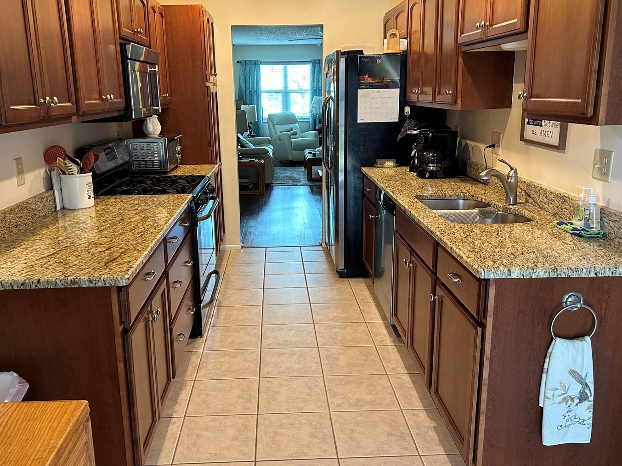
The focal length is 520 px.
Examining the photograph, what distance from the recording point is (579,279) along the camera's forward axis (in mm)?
1739

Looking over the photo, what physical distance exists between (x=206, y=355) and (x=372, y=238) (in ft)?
4.76

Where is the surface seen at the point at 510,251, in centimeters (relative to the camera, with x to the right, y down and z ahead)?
(71, 6, 189)

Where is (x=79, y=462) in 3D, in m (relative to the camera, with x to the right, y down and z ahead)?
(-0.54, 0.53, 1.22)

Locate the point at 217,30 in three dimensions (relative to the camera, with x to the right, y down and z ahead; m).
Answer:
(-0.84, -1.83, 4.65)

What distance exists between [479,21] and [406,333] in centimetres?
161

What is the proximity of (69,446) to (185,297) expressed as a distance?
1742 mm

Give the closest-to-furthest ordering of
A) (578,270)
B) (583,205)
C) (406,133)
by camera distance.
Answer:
(578,270), (583,205), (406,133)

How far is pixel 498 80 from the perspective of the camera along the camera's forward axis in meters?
2.92

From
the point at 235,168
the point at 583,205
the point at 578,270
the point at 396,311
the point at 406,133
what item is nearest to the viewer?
the point at 578,270

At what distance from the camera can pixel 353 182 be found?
4107mm

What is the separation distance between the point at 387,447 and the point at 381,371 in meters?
0.62

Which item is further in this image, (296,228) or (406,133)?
(296,228)

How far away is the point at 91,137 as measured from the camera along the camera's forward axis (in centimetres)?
344

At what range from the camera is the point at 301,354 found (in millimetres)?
3014

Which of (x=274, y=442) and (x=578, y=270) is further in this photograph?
(x=274, y=442)

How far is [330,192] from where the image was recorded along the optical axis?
4.43 m

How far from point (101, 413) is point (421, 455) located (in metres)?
1.27

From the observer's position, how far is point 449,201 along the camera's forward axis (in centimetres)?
298

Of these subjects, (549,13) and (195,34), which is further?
(195,34)

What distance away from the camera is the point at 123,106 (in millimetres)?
2937

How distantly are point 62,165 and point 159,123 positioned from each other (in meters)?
1.54

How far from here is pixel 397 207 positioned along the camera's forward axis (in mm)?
2949
